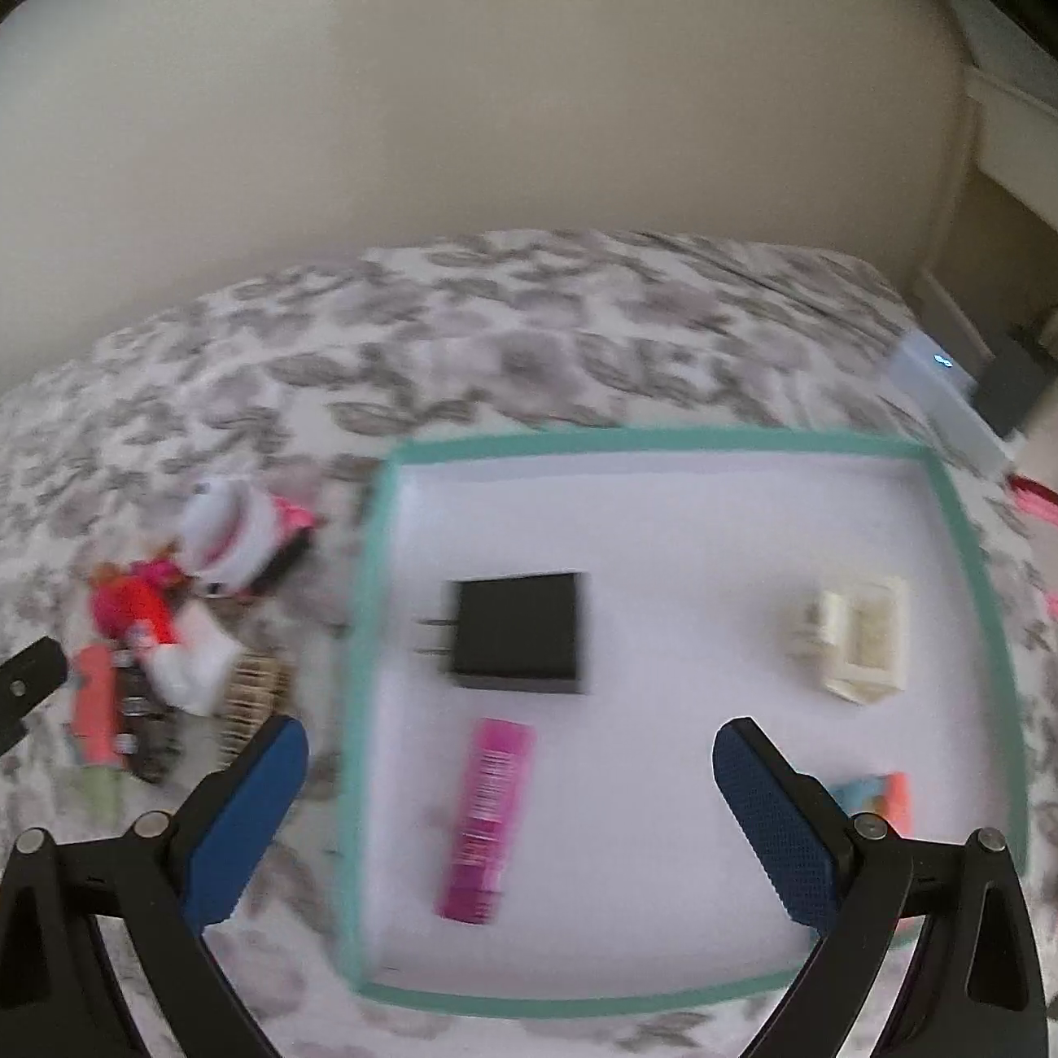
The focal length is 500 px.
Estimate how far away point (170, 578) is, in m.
0.22
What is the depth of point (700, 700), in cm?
18.5
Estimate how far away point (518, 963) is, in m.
0.15
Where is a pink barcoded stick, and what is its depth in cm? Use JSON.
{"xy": [488, 823], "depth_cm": 16.4}
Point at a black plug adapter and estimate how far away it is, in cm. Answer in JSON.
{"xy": [521, 631], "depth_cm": 17.7}
